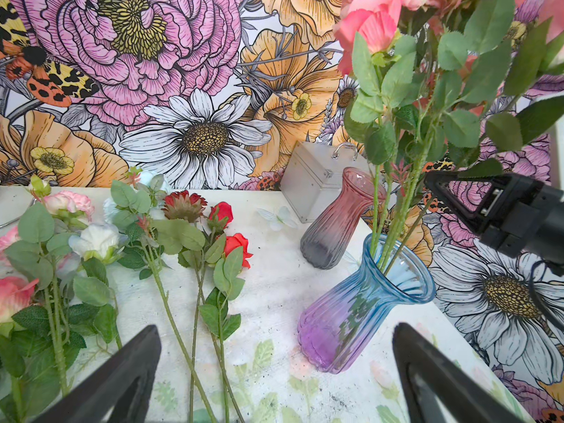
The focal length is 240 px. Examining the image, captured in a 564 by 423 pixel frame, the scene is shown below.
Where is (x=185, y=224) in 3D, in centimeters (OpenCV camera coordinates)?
(-18.9, 2.3, 46.4)

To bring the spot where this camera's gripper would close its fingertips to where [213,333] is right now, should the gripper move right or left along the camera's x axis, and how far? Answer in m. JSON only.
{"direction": "left", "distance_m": 0.101}

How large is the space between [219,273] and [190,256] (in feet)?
0.228

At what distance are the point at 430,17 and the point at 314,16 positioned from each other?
0.997 feet

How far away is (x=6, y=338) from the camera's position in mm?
263

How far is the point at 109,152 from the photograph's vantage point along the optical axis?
0.475 m

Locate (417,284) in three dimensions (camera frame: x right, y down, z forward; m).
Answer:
(0.177, 0.090, 0.316)

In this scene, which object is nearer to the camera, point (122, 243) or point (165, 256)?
point (122, 243)

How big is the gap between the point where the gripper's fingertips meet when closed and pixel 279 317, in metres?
0.366

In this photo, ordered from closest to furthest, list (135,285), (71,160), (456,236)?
(135,285), (71,160), (456,236)

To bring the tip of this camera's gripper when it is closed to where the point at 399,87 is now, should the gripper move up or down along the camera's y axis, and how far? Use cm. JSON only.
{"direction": "up", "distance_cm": 17.6}

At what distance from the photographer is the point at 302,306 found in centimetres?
47.4

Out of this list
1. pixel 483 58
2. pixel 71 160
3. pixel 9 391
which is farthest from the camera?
pixel 71 160

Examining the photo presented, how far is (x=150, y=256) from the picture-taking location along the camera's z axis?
400 millimetres

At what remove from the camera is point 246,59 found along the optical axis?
480 millimetres

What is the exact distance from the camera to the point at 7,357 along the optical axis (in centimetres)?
25.4

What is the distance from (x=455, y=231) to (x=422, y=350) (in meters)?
0.714

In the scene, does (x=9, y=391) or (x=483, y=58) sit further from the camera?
(x=9, y=391)

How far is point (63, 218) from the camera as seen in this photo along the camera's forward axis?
357mm

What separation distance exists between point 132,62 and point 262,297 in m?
0.453

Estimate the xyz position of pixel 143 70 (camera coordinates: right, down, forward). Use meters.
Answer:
(-0.246, -0.234, 0.411)

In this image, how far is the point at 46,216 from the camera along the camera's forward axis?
33.0 cm

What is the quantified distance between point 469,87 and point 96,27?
50.6cm

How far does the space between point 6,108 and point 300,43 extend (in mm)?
529

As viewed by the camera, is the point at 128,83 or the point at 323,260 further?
the point at 323,260

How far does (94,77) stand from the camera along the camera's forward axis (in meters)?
0.387

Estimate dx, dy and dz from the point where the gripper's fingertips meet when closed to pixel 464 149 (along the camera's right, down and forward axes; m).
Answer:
(0.196, -0.111, 0.158)
